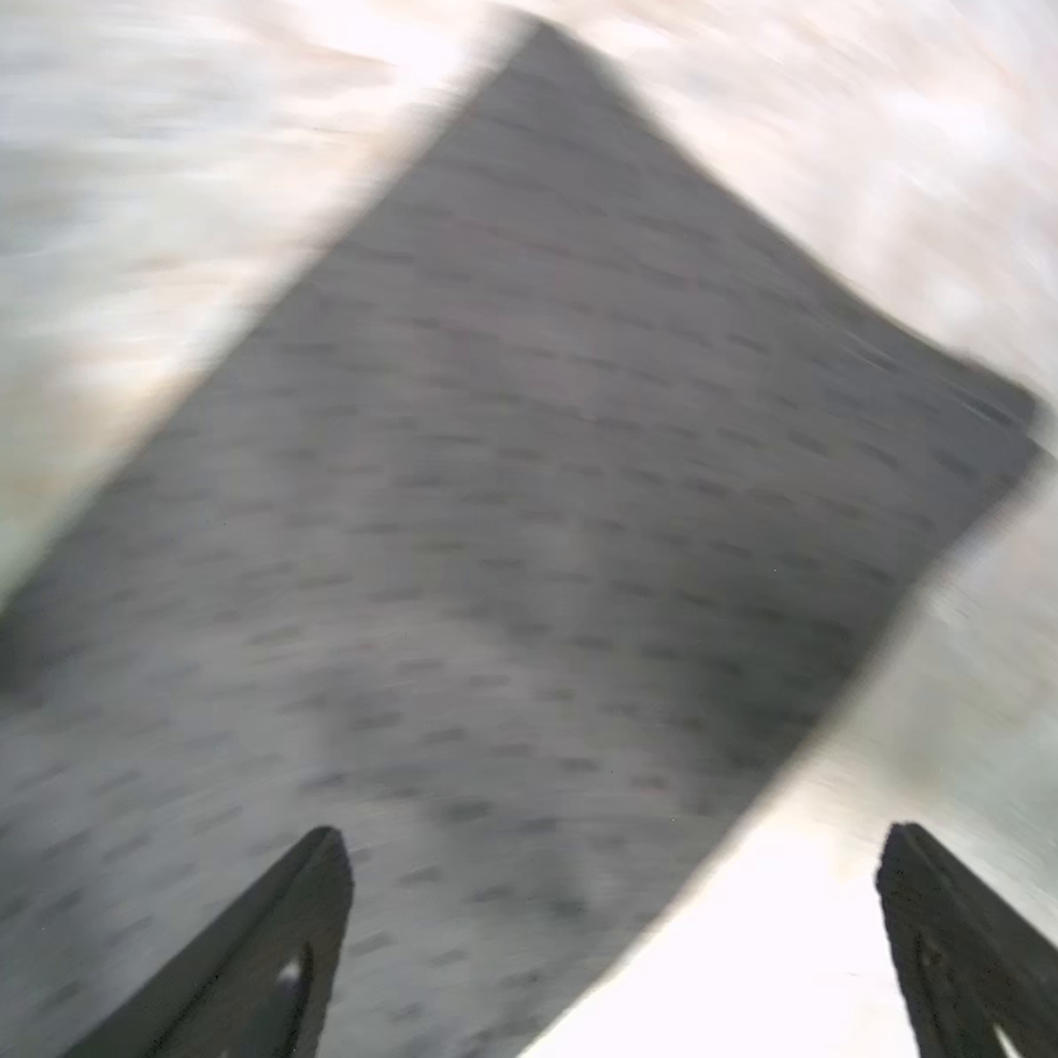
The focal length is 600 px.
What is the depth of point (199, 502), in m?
0.225
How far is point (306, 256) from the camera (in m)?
0.244
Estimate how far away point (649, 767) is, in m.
0.205
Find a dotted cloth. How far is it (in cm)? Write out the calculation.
Pixel: (491, 573)
Opposite edges: (124, 470), (643, 926)
Apparent size = √((643 - 124)² + (926 - 470)²) = 691 px
Real size ≈ 24.2 cm
Distance from the camera = focal length · real size / apparent size = 600 · 24.2 / 691 = 21.0 cm
